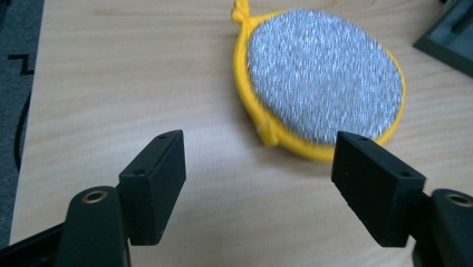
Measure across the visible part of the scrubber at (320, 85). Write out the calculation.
Actual size: about 10.9 cm
Edges: (233, 73), (404, 98)
Size in the image = sqrt((404 - 233)^2 + (98 - 73)^2) = 173 px
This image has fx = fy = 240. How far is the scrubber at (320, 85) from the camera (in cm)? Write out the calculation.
Distance = focal length * actual size / size in the image = 240 * 10.9 / 173 = 15.1 cm
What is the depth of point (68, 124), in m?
0.150
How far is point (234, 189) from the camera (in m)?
0.146
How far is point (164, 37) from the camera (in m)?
0.190
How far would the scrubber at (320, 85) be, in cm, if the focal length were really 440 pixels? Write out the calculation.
Distance = focal length * actual size / size in the image = 440 * 10.9 / 173 = 27.7 cm
